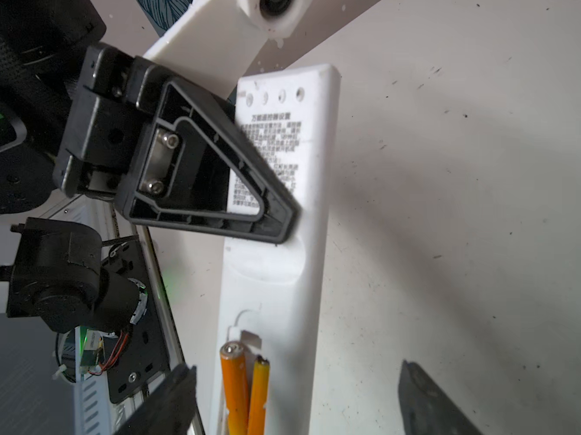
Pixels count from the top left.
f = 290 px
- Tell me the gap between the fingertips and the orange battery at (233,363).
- 3.0 centimetres
